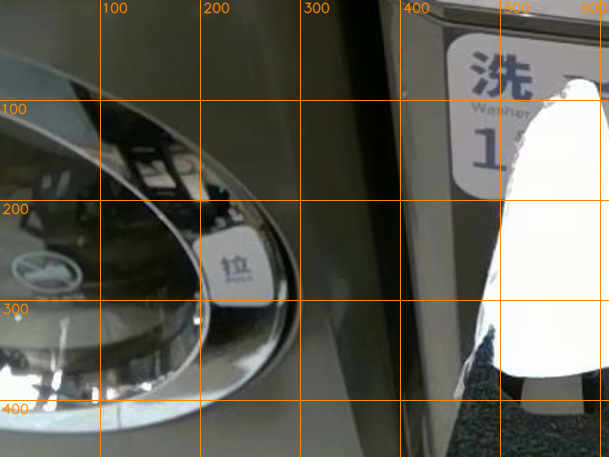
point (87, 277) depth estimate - 87.8 centimetres
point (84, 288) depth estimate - 89.1 centimetres
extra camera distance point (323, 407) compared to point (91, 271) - 14.3 centimetres
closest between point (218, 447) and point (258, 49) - point (258, 49)
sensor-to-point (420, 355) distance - 92.7 centimetres
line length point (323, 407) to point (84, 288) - 26.8 centimetres
